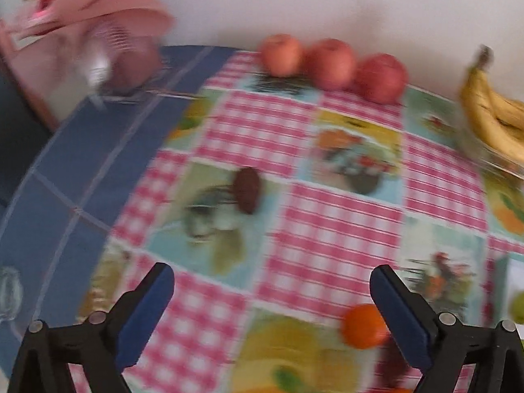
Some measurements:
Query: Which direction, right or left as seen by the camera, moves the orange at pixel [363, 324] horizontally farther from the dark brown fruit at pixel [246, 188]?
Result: right
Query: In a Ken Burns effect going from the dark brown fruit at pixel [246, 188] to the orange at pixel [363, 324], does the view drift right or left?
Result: right
